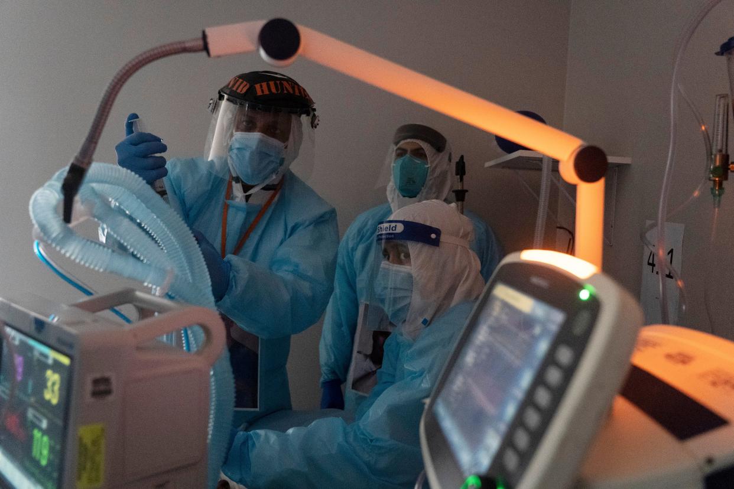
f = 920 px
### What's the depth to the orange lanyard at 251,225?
That's 223 centimeters.

